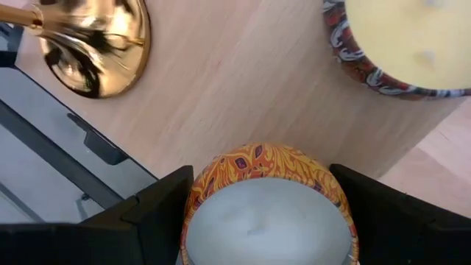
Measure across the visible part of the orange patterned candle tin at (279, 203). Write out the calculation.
Real size ≈ 5.3 cm
Edges: (186, 203), (348, 203)
Size in the image = 348 - 186 = 162 px
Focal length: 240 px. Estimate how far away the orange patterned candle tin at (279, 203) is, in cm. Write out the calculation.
Distance from the camera = focal length * real size / size in the image = 240 * 5.3 / 162 = 7.9 cm
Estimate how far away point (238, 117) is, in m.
0.115
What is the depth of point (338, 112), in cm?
10.3
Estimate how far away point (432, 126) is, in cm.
9.6
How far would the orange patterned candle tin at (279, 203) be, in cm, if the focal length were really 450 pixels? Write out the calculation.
Distance from the camera = focal length * real size / size in the image = 450 * 5.3 / 162 = 14.7 cm
